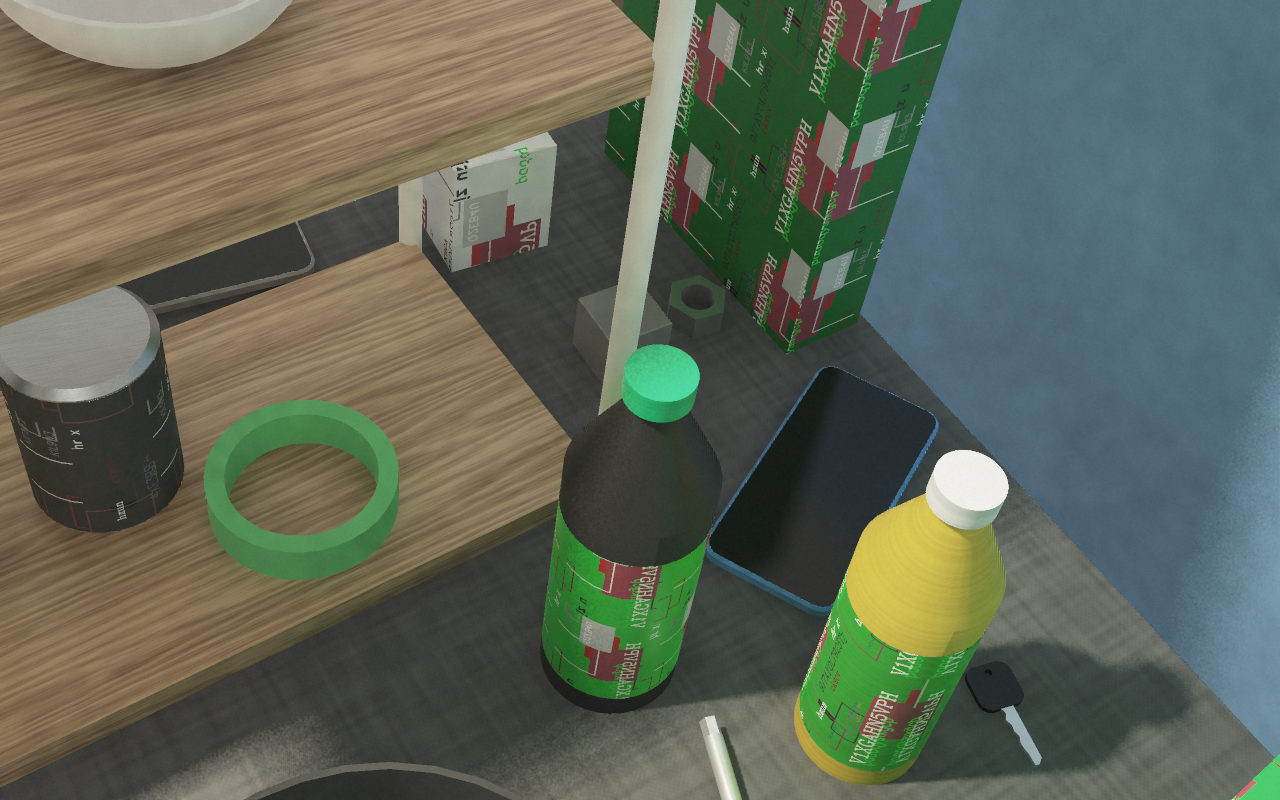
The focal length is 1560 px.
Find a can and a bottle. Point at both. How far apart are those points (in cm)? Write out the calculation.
Can: at (93, 411), depth ~ 70.1 cm
Bottle: at (630, 539), depth ~ 64.8 cm
Gap in the image plane ~ 24.7 cm
Depth gap = 70.1 - 64.8 = 5.3 cm
Straight-line distance = sqrt(gap in the image plane**2 + depth gap**2) = sqrt(24.7**2 + 5.3**2) = 25.3 cm
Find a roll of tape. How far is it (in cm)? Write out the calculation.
Pixel: (297, 430)
Edges: (204, 490), (398, 490)
Span in pixels = 398 - 204 = 194 px
Actual span ~ 9.5 cm
Depth = focal length * actual span / span in pixels = 1560 * 9.5 / 194 = 76.4 cm
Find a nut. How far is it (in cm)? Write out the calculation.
Pixel: (698, 296)
Edges: (668, 304), (723, 309)
Span in pixels = sqrt((723 - 668)**2 + (309 - 304)**2) = 55 px
Actual span ~ 3.3 cm
Depth = focal length * actual span / span in pixels = 1560 * 3.3 / 55 = 93.6 cm
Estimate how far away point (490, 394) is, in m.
0.860
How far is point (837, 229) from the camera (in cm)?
85.7
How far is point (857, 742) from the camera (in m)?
0.723
